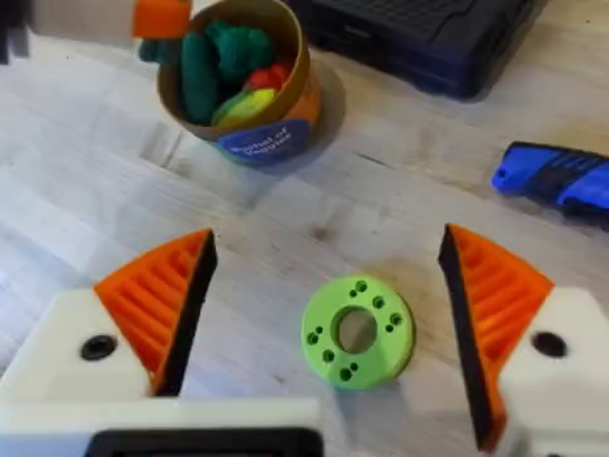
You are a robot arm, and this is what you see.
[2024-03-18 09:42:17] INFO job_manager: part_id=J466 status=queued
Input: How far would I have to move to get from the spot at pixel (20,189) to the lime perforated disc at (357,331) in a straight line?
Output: 44.8cm
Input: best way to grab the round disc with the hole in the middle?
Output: Grip its outer rim from opposite sides
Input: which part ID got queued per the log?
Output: The queued part ID is J466.
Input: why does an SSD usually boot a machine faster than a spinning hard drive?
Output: An SSD has no moving parts, so it can read scattered data with far less delay.
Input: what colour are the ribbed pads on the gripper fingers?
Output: Orange
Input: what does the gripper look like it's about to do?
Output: Pick up the ring-shaped disc
